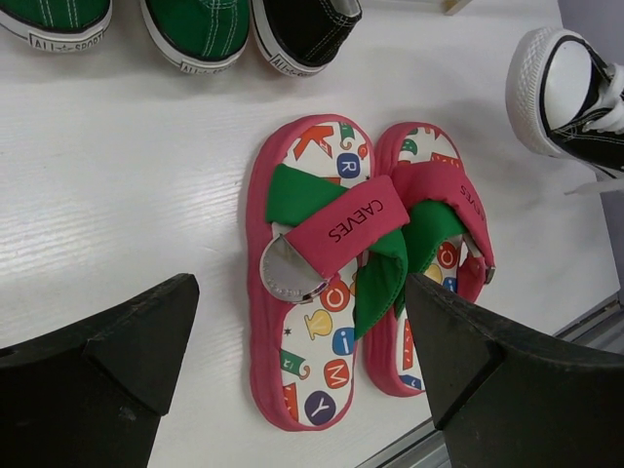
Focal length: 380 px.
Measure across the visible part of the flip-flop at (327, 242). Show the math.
Real span ≈ 24.5 cm
Edge pixels: (327, 115), (327, 427)
Span in pixels = 427 - 115 = 312 px
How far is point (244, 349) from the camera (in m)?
0.300
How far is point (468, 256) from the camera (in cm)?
35.0
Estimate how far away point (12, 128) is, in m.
0.240
